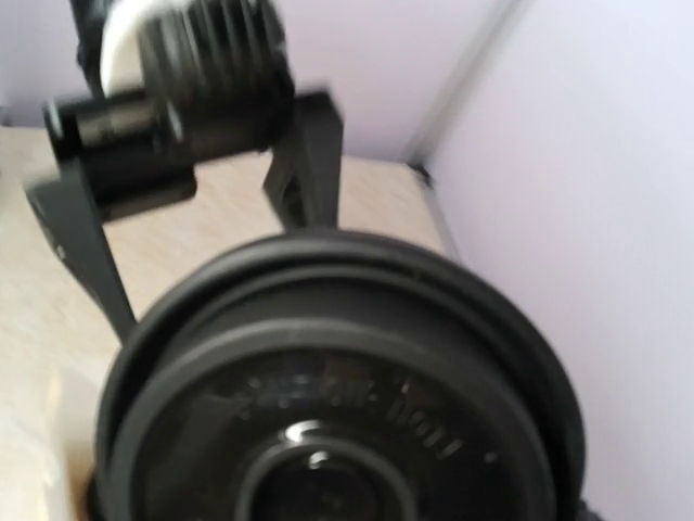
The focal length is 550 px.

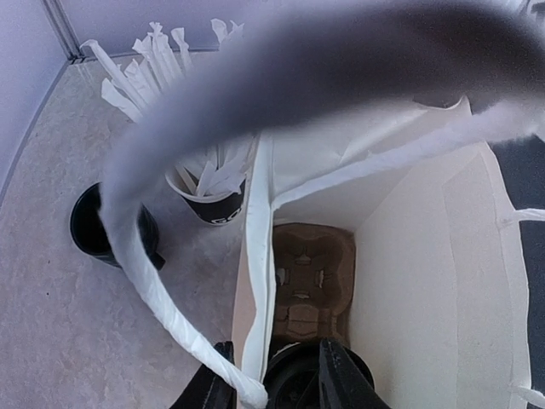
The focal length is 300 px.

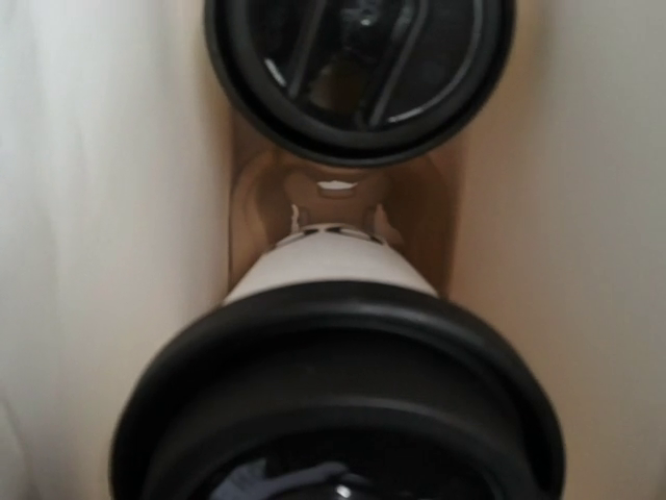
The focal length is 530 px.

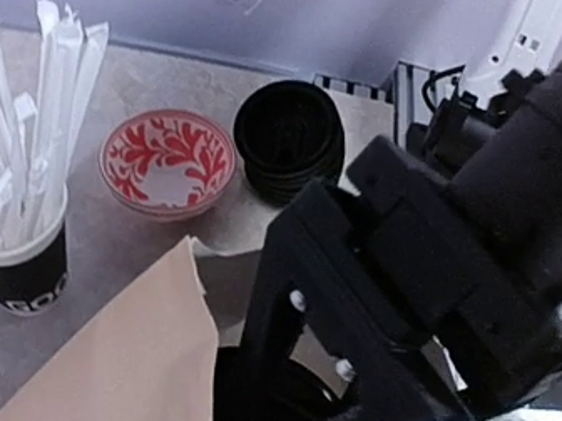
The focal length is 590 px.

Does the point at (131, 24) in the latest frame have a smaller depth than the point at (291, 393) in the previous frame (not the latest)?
No
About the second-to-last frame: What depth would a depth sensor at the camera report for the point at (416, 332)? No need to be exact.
81 mm
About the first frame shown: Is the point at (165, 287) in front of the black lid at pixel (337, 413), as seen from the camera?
No
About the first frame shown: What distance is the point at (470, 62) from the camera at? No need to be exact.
911 mm
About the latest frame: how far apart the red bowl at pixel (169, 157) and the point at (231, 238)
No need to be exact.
95 mm
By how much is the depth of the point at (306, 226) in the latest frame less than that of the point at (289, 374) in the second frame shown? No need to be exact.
44 mm
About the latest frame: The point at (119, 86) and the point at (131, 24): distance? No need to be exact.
159 mm
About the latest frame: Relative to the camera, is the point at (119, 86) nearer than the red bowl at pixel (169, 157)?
No
